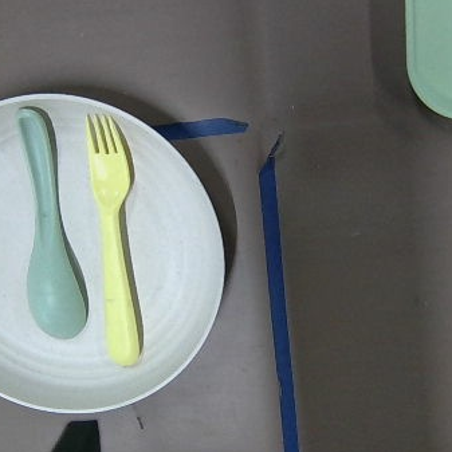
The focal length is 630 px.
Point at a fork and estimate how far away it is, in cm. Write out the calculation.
Position in the image: (107, 153)
Edges: (104, 115), (128, 365)
Apparent size = √((128 - 104)² + (365 - 115)²) = 251 px
True size ≈ 16.0 cm
Depth = focal length × true size / apparent size = 630 × 16.0 / 251 = 40.2 cm
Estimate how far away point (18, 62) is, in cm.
37.6
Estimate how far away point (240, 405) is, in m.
0.43
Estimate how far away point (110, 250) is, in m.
0.39
